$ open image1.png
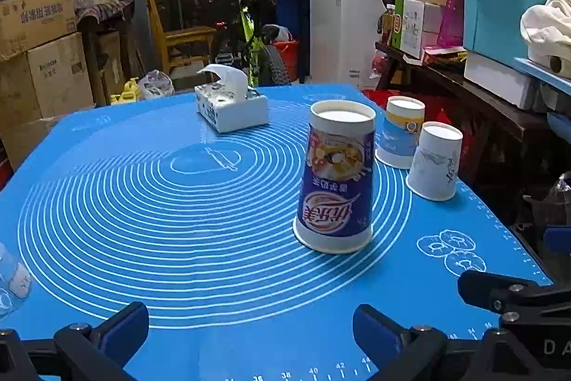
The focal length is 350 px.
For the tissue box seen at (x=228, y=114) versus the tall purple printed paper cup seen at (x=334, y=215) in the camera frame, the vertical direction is up.
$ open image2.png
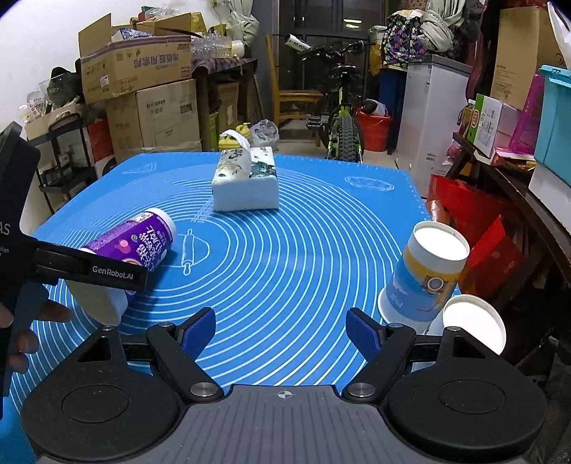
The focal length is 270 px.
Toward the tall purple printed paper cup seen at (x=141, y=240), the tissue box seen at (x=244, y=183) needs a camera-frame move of 86 mm to the left, 80 mm down and 109 mm back.
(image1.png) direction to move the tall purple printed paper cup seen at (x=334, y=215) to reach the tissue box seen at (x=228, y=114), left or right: left
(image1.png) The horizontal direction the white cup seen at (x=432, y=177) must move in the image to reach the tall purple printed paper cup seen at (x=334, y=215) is left.
